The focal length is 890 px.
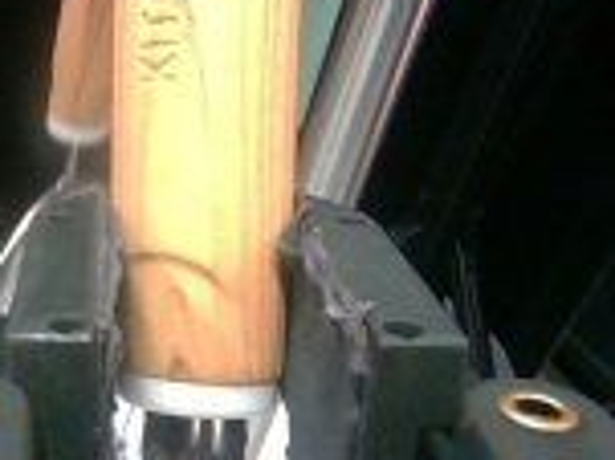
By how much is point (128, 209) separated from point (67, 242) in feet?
0.045

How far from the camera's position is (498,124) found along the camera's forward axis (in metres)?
1.513

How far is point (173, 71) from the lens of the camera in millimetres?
97

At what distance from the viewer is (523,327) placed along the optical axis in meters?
1.601

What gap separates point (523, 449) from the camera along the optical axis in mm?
71

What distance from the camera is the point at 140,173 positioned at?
10.0 centimetres

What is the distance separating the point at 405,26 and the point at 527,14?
1277mm

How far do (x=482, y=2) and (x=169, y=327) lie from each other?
1.469 metres

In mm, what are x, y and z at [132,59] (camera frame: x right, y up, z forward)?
(-20, 20, 100)

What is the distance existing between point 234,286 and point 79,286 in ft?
0.074

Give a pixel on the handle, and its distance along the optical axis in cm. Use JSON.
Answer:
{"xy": [205, 50], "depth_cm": 9.7}

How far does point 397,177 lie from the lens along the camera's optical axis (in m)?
1.689

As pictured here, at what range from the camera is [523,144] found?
158.0 cm

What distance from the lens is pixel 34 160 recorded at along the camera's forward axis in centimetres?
135.3

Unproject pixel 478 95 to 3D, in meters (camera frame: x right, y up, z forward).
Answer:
(0.259, 0.214, 1.507)
